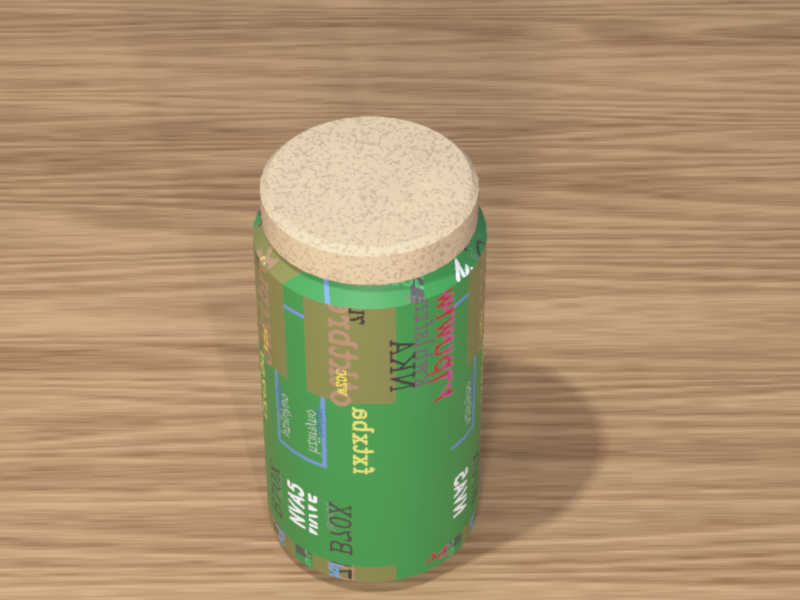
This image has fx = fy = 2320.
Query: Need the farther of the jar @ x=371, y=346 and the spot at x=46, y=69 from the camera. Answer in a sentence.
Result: In this photo, of the jar @ x=371, y=346 and the spot at x=46, y=69, the more distant one is the spot at x=46, y=69.
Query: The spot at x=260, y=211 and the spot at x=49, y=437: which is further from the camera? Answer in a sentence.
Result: Out of the spot at x=260, y=211 and the spot at x=49, y=437, the one further from the camera is the spot at x=49, y=437.
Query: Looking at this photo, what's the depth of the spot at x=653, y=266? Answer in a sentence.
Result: In camera coordinates, the spot at x=653, y=266 has a depth of 892 mm.
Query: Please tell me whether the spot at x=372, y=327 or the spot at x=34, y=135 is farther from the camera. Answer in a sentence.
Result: Looking at the spot at x=372, y=327 and the spot at x=34, y=135, the one further back is the spot at x=34, y=135.
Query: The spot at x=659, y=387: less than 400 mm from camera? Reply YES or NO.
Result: NO
